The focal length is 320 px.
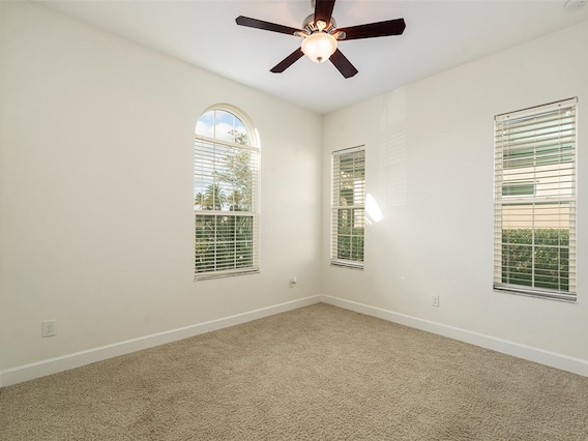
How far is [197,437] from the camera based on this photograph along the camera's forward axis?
5.80ft

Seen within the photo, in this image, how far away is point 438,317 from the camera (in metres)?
3.31

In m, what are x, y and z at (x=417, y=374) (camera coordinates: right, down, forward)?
(0.96, 1.19, 2.44)

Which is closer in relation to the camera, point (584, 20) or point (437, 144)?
point (584, 20)

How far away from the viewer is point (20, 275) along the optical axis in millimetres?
2398

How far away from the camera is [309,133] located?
14.7 feet

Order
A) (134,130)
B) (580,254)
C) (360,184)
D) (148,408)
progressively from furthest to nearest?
1. (360,184)
2. (134,130)
3. (580,254)
4. (148,408)

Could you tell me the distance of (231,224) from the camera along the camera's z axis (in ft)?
12.2

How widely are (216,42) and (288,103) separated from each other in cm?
148

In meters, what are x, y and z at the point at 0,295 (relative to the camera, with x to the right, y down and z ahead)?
(-2.04, 0.52, 2.32)

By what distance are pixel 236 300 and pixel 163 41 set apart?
2688 mm

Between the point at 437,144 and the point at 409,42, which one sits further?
the point at 437,144

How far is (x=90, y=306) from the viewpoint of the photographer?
2.70 metres

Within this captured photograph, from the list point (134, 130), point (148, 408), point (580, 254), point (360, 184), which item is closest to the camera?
point (148, 408)

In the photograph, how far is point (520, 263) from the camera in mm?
2790

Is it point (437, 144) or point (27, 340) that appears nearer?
point (27, 340)

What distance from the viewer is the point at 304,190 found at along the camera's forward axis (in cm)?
445

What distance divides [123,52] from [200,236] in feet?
5.96

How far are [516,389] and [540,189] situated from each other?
1641 mm

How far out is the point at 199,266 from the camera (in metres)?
3.42

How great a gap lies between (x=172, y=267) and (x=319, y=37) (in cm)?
240

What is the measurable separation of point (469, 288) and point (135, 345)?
319 centimetres

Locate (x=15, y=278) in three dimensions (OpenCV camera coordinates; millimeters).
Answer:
(-1998, 420, 2379)
